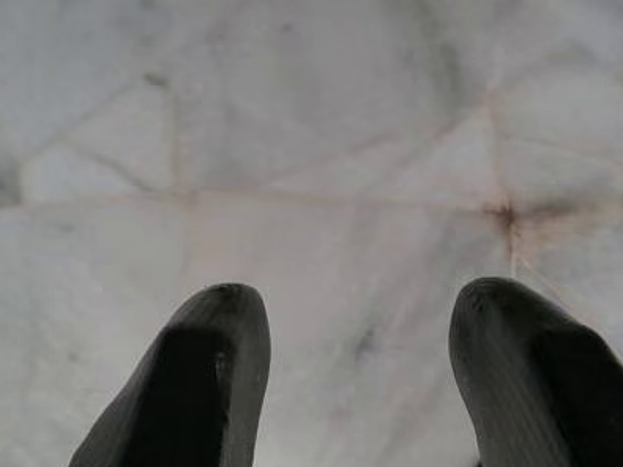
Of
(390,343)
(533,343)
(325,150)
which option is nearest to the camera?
(533,343)

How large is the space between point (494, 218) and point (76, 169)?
538 millimetres

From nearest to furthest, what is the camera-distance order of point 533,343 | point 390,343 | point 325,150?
point 533,343 < point 390,343 < point 325,150

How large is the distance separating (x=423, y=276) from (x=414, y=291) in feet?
0.067

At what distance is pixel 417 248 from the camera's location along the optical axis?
2.473 ft

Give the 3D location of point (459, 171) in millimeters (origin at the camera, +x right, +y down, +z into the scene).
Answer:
(180, -76, 786)

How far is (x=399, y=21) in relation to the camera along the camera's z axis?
2.872 ft

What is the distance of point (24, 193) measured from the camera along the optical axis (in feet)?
2.765

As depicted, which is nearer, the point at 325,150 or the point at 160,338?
the point at 160,338

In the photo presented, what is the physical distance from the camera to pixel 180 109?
86.1 cm

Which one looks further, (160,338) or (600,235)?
(600,235)

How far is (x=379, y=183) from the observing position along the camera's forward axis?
0.794m

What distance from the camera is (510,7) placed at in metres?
0.867

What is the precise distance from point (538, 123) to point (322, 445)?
0.469 meters

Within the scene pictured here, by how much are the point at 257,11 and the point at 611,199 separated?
523 mm

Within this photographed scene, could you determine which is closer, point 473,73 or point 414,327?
point 414,327

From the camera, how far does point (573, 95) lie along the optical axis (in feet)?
2.660

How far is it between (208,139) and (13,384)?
15.15 inches

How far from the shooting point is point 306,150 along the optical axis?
2.707 ft

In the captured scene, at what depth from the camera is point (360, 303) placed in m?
0.736

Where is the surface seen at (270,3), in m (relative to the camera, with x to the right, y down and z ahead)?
(-0.058, -0.318, 0.898)

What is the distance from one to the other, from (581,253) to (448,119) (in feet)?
0.763

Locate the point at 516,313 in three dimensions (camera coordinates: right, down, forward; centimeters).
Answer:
(2.6, 1.0, 8.2)
